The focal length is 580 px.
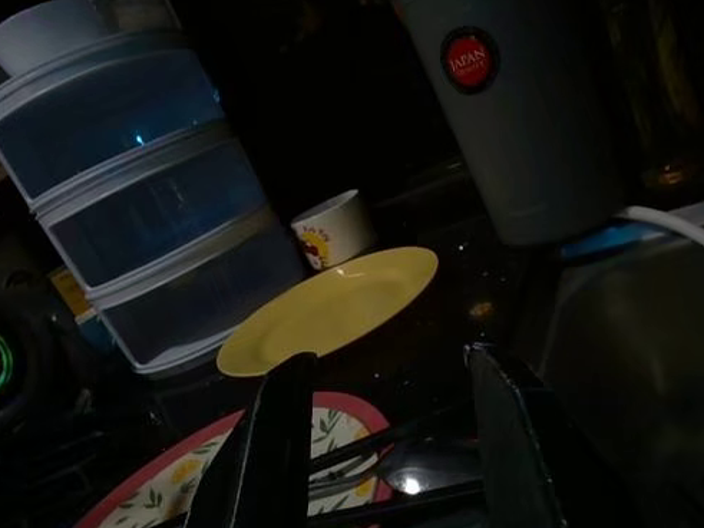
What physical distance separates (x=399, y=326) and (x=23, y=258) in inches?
23.11

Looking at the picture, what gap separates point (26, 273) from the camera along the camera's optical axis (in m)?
0.77

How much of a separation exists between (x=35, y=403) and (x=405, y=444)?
0.45 meters

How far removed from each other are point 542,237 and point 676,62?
0.16m

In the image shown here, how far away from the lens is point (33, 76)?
0.52 meters

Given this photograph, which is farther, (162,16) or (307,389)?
(162,16)

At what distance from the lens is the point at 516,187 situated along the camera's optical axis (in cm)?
46.1

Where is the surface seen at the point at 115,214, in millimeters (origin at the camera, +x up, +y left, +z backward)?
(50, 237, -578)

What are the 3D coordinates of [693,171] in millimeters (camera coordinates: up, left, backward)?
(72, -266, -453)

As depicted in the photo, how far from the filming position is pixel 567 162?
44.2cm

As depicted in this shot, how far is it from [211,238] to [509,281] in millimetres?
295

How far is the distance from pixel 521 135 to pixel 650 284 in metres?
0.15

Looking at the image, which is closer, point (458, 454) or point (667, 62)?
point (458, 454)

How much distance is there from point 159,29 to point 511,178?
0.37 metres

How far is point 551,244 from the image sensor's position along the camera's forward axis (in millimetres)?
473

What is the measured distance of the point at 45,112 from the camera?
21.65 inches

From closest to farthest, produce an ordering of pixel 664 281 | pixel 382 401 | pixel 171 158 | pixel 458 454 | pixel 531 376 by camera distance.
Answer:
1. pixel 531 376
2. pixel 458 454
3. pixel 382 401
4. pixel 664 281
5. pixel 171 158

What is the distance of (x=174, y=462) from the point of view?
14.64 inches

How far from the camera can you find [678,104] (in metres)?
0.44

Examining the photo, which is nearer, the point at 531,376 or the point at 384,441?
the point at 531,376

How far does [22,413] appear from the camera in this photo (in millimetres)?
559

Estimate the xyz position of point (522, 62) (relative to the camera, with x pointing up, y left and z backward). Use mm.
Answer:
(145, -123, -420)

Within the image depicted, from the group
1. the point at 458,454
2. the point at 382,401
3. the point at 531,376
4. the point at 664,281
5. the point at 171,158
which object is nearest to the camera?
the point at 531,376
